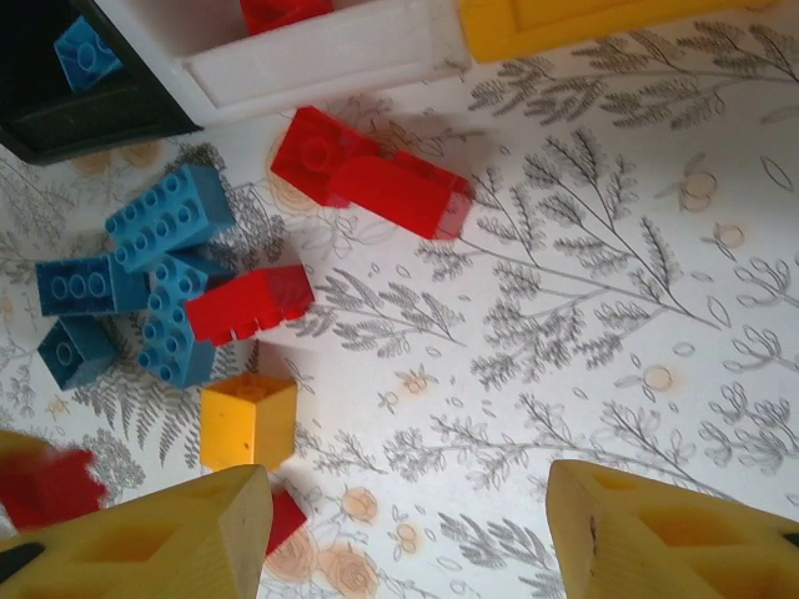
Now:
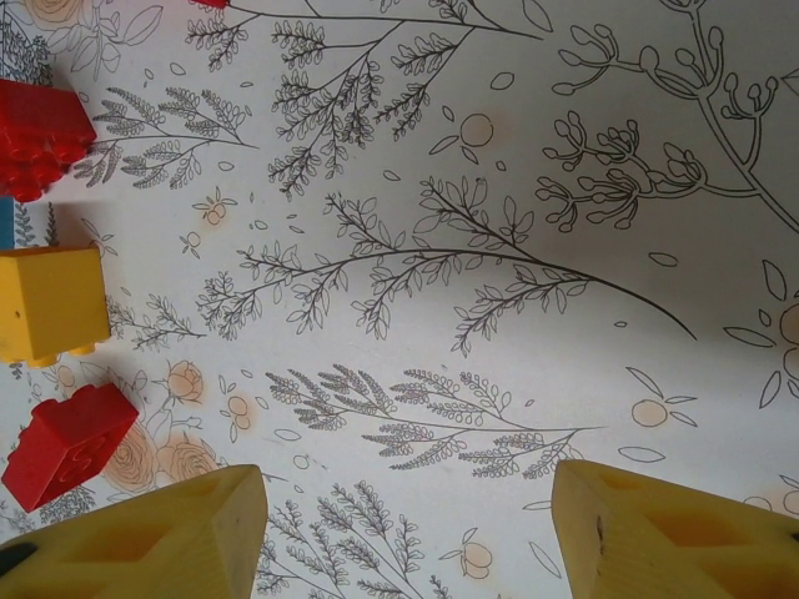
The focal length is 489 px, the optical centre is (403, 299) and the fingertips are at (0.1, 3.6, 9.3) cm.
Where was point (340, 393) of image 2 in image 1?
[504, 541]
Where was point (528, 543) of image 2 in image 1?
out of view
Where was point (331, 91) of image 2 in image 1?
[538, 321]
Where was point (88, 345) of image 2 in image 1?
[280, 463]
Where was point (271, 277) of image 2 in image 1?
[458, 442]
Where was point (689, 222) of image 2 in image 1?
out of view
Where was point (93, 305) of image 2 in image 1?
[288, 431]
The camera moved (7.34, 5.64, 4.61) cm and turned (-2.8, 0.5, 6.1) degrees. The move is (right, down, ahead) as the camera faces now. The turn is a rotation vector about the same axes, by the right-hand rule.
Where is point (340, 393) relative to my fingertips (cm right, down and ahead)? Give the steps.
Match in image 1: (504, 541)
Lens distortion: small
With the camera's turn undone = (504, 541) rotated by (2.8, -0.5, -6.1) degrees = (521, 500)
Shift in x = 521 - 340 = 181 px
Pixels from centre = 521 - 403 = 118 px
Depth = (focal length × move right - pixels from centre × move ahead) / shift = (489 × 7.34 - 118 × 4.61) / 181 = (3589.26 - 543.98) / 181 = 3045.28 / 181 = 16.8 cm
Right of the camera = (x - centre x) × depth / focal length = (340 - 403) × 16.8 / 489 = -2.2 cm
Down from the camera = (y - centre y) × depth / focal length = (393 - 299) × 16.8 / 489 = 3.2 cm
Offset = (right, down, depth) - fingertips = (-2.2, 3.2, 16.8) - (0.1, 3.6, 9.3) = (-2.3, -0.4, 7.5) cm
Would the fingertips close on that exact spot? no
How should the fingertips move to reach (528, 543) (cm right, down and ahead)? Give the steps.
Match in image 1: out of view, so can't triangulate
Estimated depth ≈ 15.1 cm
Right of the camera = (x - centre x) × depth / focal length = (528 - 403) × 15.1 / 489 = 3.9 cm
Down from the camera = (y - centre y) × depth / focal length = (543 - 299) × 15.1 / 489 = 7.5 cm
Offset = (right, down, depth) - fingertips = (3.9, 7.5, 15.1) - (0.1, 3.6, 9.3) = (3.8, 3.9, 5.8) cm
Would the fingertips close on that exact spot? no
